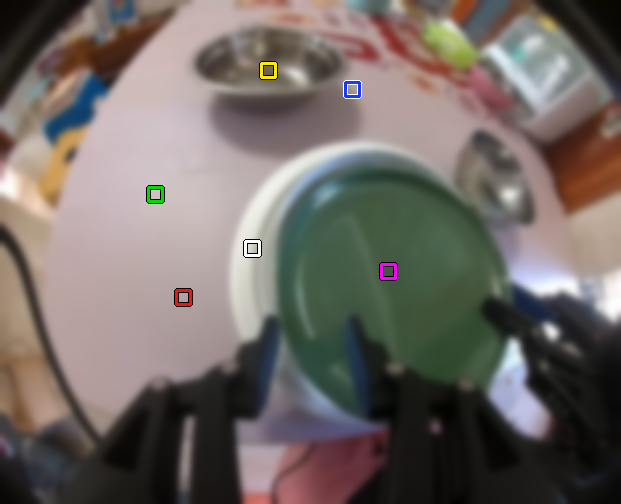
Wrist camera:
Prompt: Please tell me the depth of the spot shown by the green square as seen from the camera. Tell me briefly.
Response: 0.163 m.

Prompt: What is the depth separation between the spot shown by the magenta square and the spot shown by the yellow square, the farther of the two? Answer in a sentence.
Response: The spot shown by the yellow square is farther by 0.057 m.

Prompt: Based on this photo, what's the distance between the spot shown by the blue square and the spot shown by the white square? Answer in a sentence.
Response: My estimate is 0.226 m.

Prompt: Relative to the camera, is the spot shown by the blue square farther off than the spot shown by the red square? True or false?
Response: True.

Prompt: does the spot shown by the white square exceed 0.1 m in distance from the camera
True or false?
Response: True.

